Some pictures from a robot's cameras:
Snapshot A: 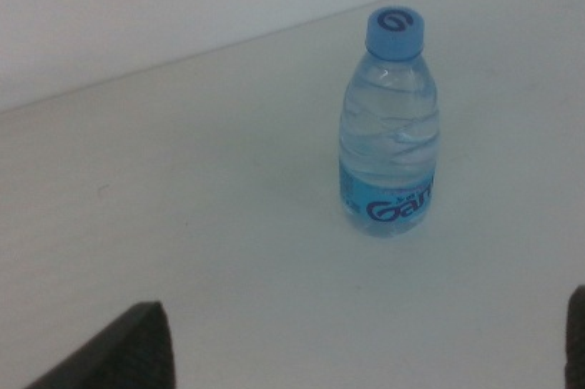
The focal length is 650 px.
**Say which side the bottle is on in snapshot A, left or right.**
right

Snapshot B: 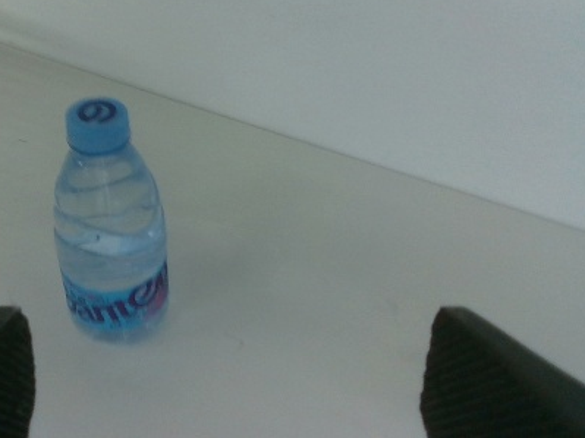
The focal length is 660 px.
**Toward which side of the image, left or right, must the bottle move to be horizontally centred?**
right

